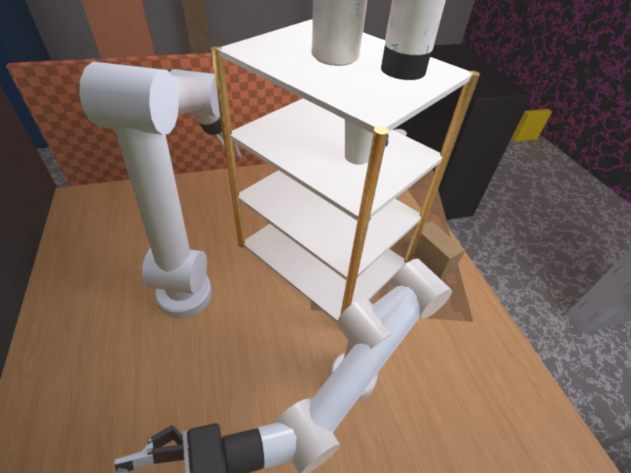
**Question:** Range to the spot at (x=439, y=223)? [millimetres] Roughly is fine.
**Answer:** 1127 mm

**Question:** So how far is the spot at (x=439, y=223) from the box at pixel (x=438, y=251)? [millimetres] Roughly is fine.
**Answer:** 209 mm

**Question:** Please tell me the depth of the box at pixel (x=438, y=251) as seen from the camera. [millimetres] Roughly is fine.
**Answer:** 942 mm

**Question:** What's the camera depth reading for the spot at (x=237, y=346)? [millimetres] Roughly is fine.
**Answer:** 828 mm

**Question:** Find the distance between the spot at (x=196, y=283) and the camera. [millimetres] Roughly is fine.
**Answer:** 826 mm

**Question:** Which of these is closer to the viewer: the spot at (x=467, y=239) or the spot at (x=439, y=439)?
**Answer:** The spot at (x=439, y=439)

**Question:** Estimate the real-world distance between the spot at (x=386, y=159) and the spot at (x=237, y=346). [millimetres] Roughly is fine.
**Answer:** 501 mm

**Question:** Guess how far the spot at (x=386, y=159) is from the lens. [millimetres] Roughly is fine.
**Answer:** 746 mm

